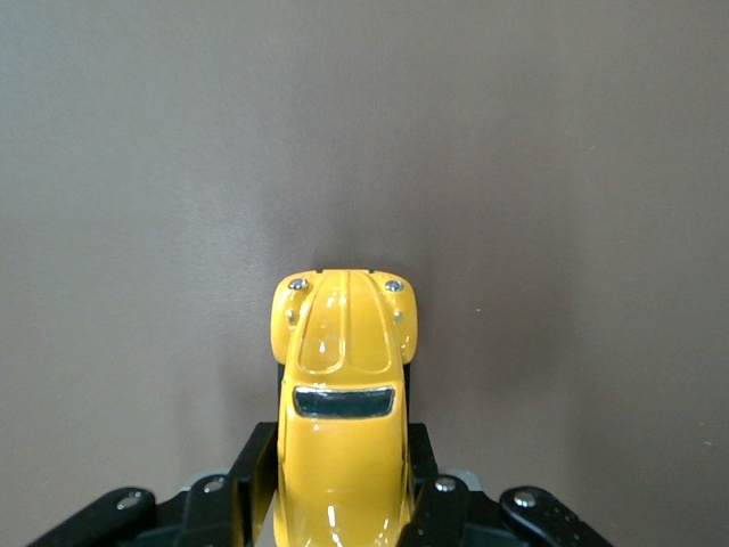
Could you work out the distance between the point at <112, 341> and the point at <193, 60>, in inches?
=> approx. 4.8 in
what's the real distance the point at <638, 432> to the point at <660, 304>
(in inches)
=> approx. 2.3 in
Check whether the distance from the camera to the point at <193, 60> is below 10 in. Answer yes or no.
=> yes
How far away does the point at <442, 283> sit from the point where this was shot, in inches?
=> approx. 7.6 in
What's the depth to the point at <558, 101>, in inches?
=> approx. 7.6 in
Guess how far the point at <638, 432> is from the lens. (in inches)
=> approx. 7.9 in
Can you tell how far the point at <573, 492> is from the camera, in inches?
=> approx. 7.8 in
